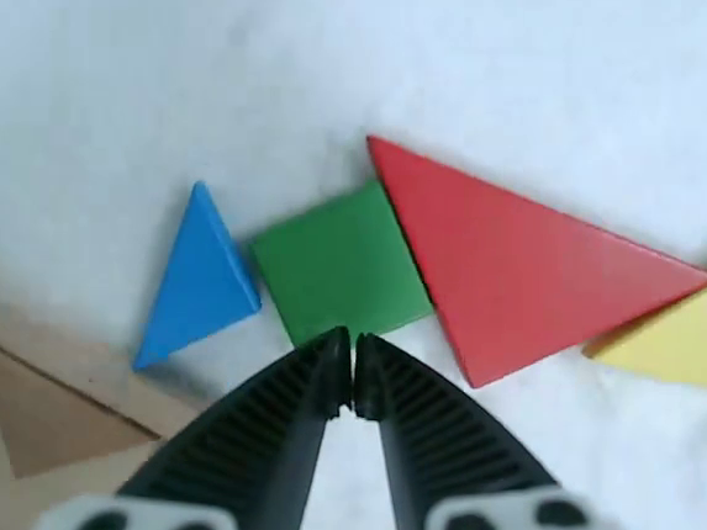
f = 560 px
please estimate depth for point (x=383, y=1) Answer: It's 0.144 m away.
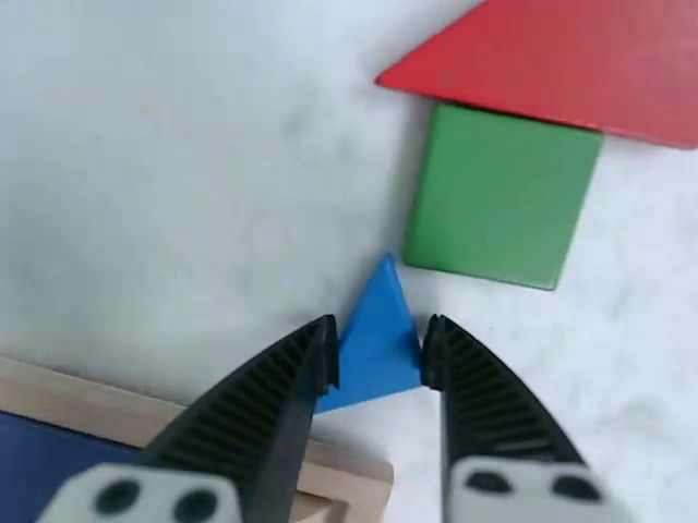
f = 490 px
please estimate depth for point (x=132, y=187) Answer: It's 0.131 m away.
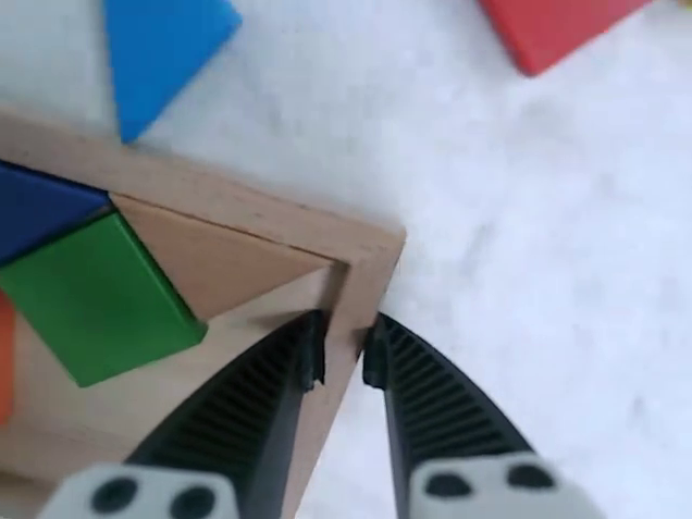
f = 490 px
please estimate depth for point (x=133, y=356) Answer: It's 0.130 m away.
